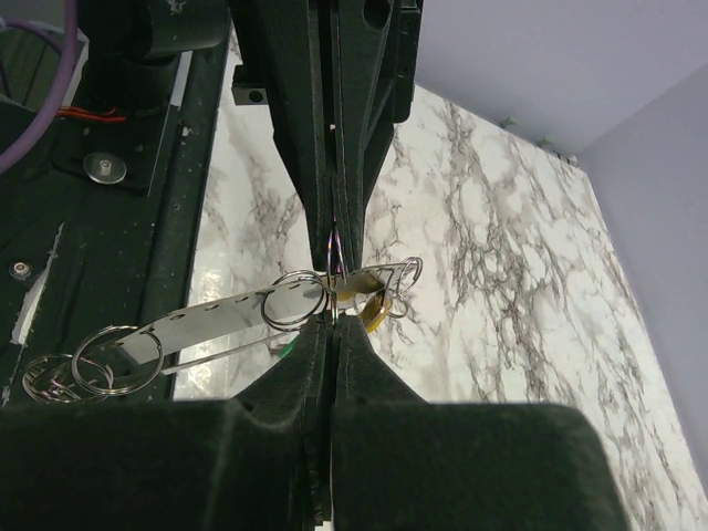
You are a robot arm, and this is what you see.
Which is closer: the spot at <644, 96>, the spot at <395, 340>?
A) the spot at <395, 340>
B) the spot at <644, 96>
Answer: A
Tell me how far it is between the spot at <644, 96> and the spot at <535, 40>.
A) 16.0 cm
B) 26.6 cm
Answer: B
Calculate the distance from the spot at <395, 340> to the spot at <316, 145>.
A) 47.0 cm
B) 70.8 cm
C) 31.2 cm
Answer: C
What's the distance from my viewpoint to the spot at <492, 25>?
A) 117.1 cm
B) 64.8 cm
Answer: B
distance from the spot at <485, 108> to the spot at <492, 25>?
A) 4.2 cm
B) 8.2 cm
C) 2.2 cm
D) 15.9 cm
Answer: D
7.2 cm — is the spot at <316, 145> closer than that to the camera?
A) Yes
B) No
Answer: B
